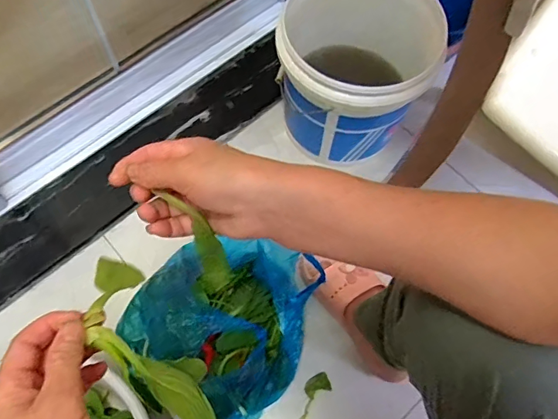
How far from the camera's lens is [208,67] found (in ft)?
3.03

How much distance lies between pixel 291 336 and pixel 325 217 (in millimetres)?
420

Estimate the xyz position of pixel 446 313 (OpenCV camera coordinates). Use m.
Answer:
(0.122, 0.076, 0.338)

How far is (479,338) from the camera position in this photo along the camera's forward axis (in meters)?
0.33

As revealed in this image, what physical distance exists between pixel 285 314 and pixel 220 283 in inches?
13.38

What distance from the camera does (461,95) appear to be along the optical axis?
0.49m

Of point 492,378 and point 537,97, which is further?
point 537,97

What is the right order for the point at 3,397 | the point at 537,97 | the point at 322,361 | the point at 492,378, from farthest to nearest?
the point at 537,97, the point at 322,361, the point at 492,378, the point at 3,397

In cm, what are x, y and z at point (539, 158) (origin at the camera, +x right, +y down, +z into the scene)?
(25.0, -4.9, 45.2)

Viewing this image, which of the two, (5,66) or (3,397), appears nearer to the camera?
(3,397)

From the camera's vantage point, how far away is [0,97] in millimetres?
886

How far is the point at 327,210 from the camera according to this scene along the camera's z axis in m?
0.29

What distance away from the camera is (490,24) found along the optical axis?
40.4cm

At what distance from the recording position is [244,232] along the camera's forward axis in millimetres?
318

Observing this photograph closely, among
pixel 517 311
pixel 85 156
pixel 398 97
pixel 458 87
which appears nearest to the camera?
pixel 517 311

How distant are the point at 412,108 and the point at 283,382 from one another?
0.55 m

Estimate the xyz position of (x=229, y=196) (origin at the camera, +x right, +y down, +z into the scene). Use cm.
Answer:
(-3.3, -0.9, 30.0)

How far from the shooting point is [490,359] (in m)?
0.33

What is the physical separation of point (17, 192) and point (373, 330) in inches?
26.21

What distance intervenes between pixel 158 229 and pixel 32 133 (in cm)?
60.7

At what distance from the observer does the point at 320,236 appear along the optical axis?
30.3 centimetres

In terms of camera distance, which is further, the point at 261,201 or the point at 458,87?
the point at 458,87

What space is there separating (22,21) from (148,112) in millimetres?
409
